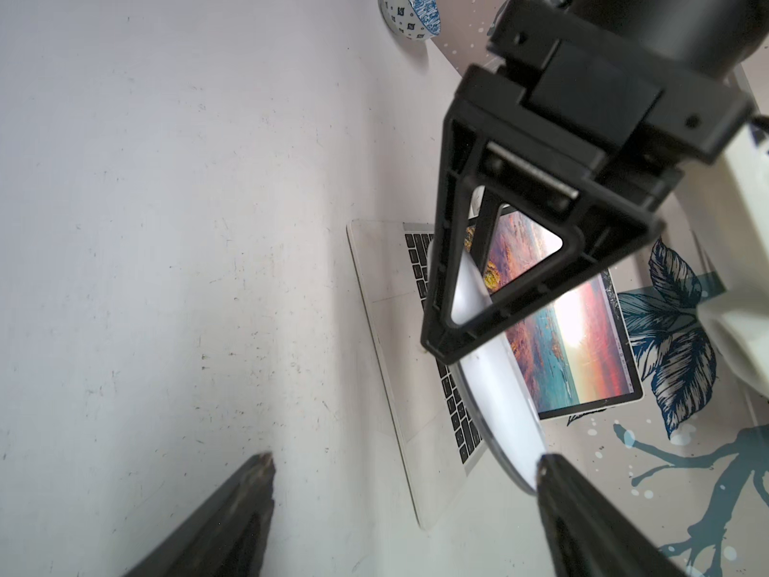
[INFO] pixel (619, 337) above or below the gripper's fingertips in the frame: above
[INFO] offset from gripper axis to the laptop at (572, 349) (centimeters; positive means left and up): -23.5, -19.8
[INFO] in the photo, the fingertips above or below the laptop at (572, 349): below
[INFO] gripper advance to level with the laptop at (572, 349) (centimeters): 32.1
